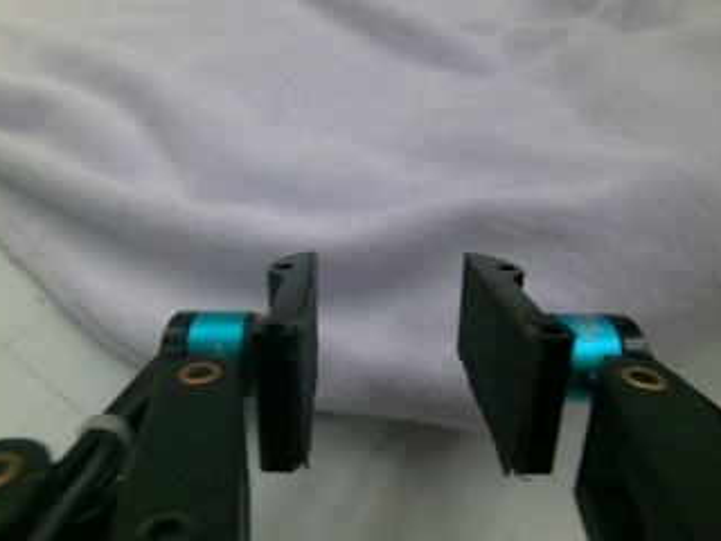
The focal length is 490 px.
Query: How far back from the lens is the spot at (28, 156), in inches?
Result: 6.8 inches.
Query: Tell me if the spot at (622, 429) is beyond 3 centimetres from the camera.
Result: Yes.
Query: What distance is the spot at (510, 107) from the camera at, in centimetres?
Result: 21.0 centimetres.
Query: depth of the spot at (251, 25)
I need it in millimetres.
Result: 245 millimetres.
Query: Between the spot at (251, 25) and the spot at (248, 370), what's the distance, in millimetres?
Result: 221 millimetres.
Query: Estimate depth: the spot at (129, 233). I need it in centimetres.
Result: 15.7 centimetres.
